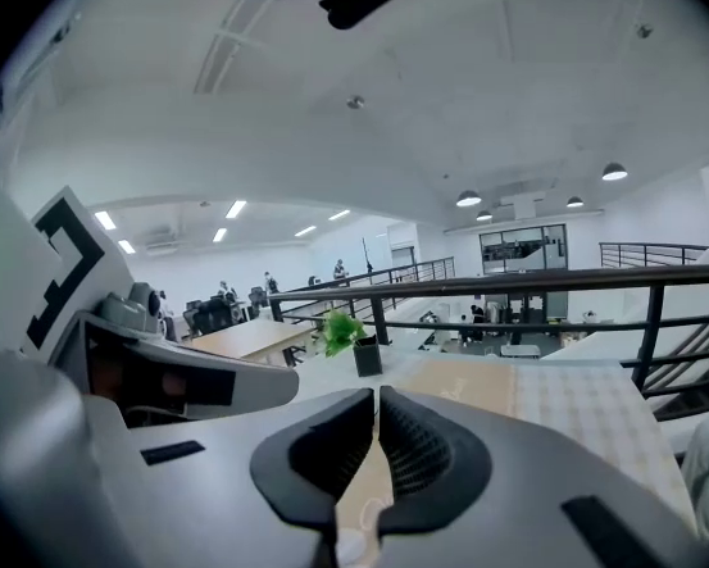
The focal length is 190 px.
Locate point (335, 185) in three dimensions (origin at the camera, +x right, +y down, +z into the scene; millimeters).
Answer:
(-327, -1575, 2935)

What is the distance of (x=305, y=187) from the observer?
2.682 metres

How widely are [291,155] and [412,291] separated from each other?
2.520 metres

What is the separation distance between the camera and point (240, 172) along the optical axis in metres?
2.068

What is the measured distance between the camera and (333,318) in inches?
23.09

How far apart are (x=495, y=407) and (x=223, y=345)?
5.776ft

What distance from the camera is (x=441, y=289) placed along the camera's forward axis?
83.2 cm

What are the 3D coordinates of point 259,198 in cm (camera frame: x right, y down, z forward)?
(-127.1, -113.6, 237.5)

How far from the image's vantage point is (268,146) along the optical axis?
2104 mm

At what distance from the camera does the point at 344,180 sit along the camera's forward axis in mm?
2982

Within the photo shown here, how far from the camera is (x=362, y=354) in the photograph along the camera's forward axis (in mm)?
614

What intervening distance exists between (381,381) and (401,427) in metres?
0.619

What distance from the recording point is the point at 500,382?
1.481ft

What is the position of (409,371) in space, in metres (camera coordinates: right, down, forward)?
(0.200, 0.324, 0.658)

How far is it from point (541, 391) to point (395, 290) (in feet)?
2.534

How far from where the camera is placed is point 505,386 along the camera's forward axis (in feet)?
1.399

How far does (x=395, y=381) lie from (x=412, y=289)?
1.564ft

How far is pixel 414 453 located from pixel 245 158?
287.6 cm
